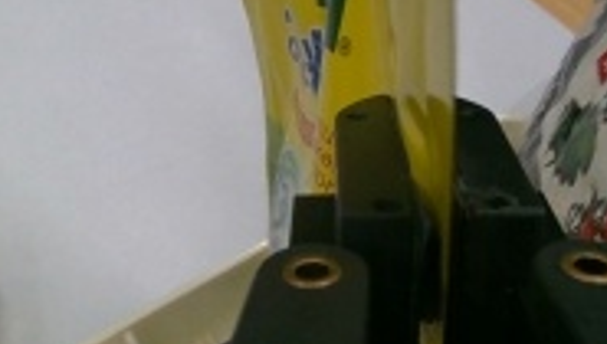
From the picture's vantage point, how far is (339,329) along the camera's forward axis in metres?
0.06

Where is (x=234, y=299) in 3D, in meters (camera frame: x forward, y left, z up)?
(0.257, 0.023, -0.044)

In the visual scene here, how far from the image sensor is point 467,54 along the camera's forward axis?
15.81 inches

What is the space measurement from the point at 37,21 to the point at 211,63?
3.69 inches

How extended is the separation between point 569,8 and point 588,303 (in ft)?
1.41

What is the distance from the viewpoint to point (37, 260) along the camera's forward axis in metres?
0.30

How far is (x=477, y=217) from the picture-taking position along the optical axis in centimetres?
7.7

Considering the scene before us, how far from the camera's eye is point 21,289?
289 mm

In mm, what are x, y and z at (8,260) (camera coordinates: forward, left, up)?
(296, 117, -34)

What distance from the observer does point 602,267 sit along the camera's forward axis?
72mm

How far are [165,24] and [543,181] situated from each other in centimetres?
23.2

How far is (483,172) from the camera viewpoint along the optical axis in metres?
0.09

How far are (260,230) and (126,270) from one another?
0.190 feet

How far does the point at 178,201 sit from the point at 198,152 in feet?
0.09

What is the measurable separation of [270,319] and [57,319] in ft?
0.79

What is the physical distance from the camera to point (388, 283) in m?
0.08

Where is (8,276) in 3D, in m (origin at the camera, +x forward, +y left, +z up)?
(0.292, 0.115, -0.040)

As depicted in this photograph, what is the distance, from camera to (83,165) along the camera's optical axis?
1.072ft
